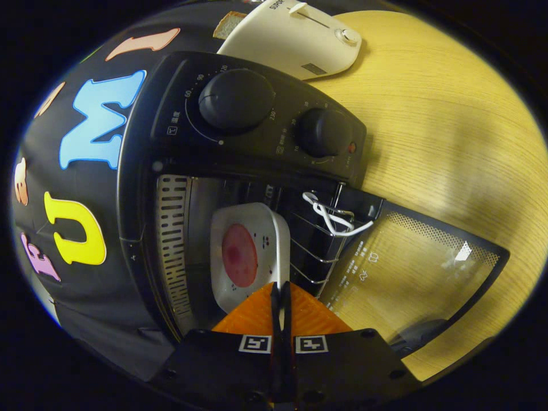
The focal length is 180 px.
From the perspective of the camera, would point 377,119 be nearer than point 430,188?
No

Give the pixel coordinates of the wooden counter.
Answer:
(458, 142)

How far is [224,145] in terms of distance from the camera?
89 millimetres

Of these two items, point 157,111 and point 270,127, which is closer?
point 157,111

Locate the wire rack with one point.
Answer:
(315,245)

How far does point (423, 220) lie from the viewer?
10.8 centimetres

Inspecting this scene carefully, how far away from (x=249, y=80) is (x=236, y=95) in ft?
0.049

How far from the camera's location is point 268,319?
0.087 m

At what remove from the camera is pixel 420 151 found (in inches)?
4.39

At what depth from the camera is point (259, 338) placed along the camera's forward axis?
0.197 ft

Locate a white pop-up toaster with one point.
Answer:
[298,40]

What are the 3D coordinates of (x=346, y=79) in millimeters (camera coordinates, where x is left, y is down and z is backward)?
(-93, -198, -175)

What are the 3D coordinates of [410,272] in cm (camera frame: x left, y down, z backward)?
(-11.2, 6.4, -11.1)

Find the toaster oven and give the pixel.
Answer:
[235, 171]

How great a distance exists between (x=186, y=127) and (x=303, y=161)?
0.249 ft

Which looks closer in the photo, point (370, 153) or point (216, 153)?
point (216, 153)

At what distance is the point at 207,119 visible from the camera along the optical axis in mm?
77

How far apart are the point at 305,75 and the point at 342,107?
0.489 ft

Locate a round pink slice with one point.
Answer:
(240,255)

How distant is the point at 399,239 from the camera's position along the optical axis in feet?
0.411

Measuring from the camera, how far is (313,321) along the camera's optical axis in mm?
82

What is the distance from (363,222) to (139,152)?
14.9 centimetres
